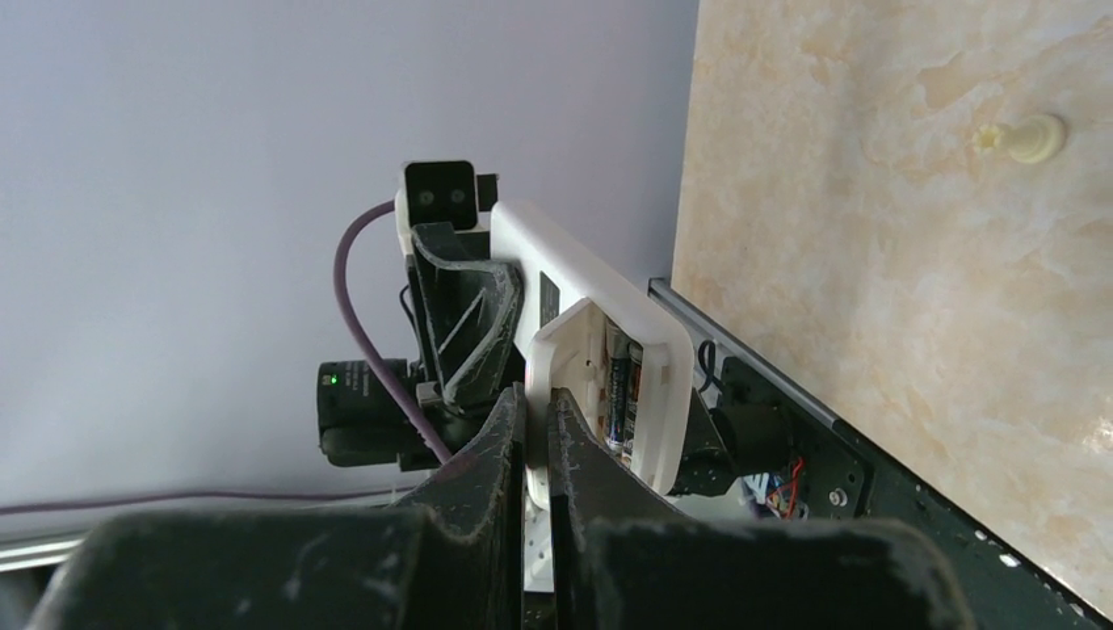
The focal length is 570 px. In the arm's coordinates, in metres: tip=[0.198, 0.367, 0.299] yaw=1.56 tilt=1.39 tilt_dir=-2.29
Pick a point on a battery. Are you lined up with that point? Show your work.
Battery: pixel (616, 337)
Where the gripper would land, going straight down: (600, 392)
Error right in the image ≈ 0.003 m
Error up in the image ≈ 0.015 m
Image right, in the arm's axes = (cos(yaw), sin(yaw)) = (cos(1.56), sin(1.56)) = (0.011, 1.000)
Image up, in the arm's axes = (-sin(yaw), cos(yaw)) = (-1.000, 0.011)
Move = error right × image right + error up × image up = 0.003 × (0.011, 1.000) + 0.015 × (-1.000, 0.011) = (-0.015, 0.003) m
Target = tip + move = (0.198, 0.367) + (-0.015, 0.003) = (0.183, 0.370) m
Distance to move = √((-0.015)² + 0.003²) = 0.015 m
Lined up (within 0.02 m)? 0.015 < 0.02, so yes
